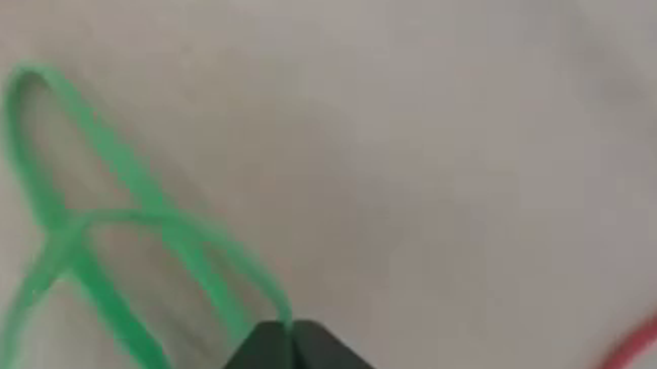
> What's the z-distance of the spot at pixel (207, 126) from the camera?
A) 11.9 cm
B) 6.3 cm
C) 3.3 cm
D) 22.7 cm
A)
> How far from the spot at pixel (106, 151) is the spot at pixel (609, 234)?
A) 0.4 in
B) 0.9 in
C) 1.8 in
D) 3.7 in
D)
